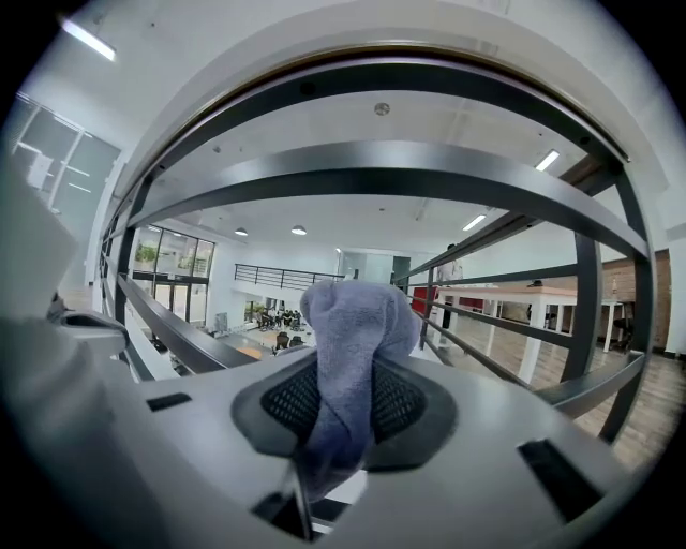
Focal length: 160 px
Compute the depth of point (225, 311) in camera coordinates.
a: 2.02 m
b: 3.82 m
c: 7.22 m
d: 1.07 m
=> c
How far from the camera would you say point (261, 221) is?
a: 0.92 m
b: 1.83 m
c: 7.23 m
d: 3.64 m
=> c
Taking depth into account, what's the distance between point (261, 221) and point (278, 228)?
a: 1.04 m
b: 1.97 m
=> a
Range to point (341, 234)?
a: 6.70 m
b: 4.15 m
c: 10.84 m
=> a
Depth reading at point (278, 228)?
a: 14.48 m
b: 7.23 m
c: 29.00 m
=> b
What's the distance from my viewpoint to point (278, 206)?
a: 3.43 m
b: 6.34 m
=> b
Checking: how far is point (243, 331) from my camera right now?
a: 1.96 m
b: 4.02 m
c: 16.87 m
d: 8.23 m
=> d
